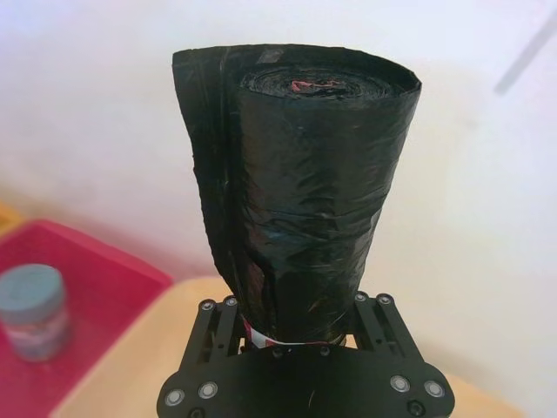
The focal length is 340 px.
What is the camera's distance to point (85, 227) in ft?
1.307

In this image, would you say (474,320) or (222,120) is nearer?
(222,120)

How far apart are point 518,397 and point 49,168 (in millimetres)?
515

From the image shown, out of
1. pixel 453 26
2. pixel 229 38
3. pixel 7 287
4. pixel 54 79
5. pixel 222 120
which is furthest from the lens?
pixel 54 79

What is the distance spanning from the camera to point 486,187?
0.228 meters

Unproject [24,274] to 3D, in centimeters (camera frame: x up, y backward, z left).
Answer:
(-5.5, -28.1, 21.2)

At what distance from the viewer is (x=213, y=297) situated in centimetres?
33.6

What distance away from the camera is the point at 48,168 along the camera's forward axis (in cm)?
37.0

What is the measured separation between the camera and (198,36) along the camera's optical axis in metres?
0.245

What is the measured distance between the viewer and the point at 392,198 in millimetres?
258

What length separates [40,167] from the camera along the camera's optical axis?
1.224 feet

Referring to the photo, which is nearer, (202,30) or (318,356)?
(318,356)

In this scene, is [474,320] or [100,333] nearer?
[474,320]

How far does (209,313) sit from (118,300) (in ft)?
0.878

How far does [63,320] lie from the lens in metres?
0.300

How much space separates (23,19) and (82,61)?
5.9cm

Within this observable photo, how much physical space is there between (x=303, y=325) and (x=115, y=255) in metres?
0.280

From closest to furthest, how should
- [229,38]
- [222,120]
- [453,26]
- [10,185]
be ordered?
[222,120], [453,26], [229,38], [10,185]

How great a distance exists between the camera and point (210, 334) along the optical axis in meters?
0.137

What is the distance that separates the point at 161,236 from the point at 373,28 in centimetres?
27.9

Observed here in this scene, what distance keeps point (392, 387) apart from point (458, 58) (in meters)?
0.185

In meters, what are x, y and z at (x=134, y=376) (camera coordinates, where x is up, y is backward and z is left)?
(-0.147, -0.296, 0.127)

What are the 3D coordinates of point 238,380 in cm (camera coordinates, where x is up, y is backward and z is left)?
(-5.2, -10.4, 1.3)
